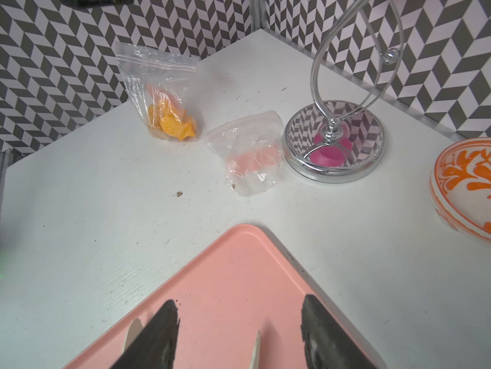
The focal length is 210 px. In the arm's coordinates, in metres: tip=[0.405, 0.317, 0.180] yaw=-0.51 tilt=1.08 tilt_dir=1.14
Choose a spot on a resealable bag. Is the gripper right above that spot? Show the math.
Resealable bag: at (153, 73)
Where the gripper would land: (250, 332)
Offset right in the picture: about -0.149 m
Offset up in the picture: about 0.368 m
Picture right, in the arm's axes = (cos(yaw), sin(yaw)) = (cos(-0.51), sin(-0.51)) = (0.873, -0.488)
Picture up, in the arm's axes = (-sin(yaw), cos(yaw)) = (0.488, 0.873)
Move = offset right * picture right + offset up * picture up = -0.149 * (0.873, -0.488) + 0.368 * (0.488, 0.873) = (0.050, 0.394) m
Target = tip + move = (0.405, 0.317) + (0.050, 0.394) = (0.455, 0.711) m
Length of the move = sqrt(0.050^2 + 0.394^2) = 0.397 m
Lined up (within 0.02 m)? 0.397 >= 0.02, so no
